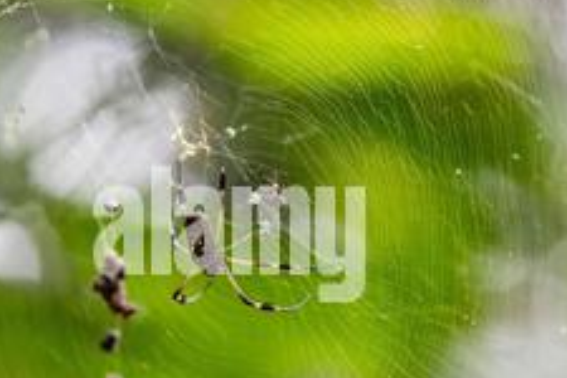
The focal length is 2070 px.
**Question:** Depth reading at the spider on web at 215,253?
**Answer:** 68.1 cm

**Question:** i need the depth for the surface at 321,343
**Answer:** 63.4 cm

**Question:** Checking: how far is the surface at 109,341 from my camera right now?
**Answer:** 62.9 cm

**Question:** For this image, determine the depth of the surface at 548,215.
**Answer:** 68.7 cm

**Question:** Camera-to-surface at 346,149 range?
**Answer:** 64.5 cm

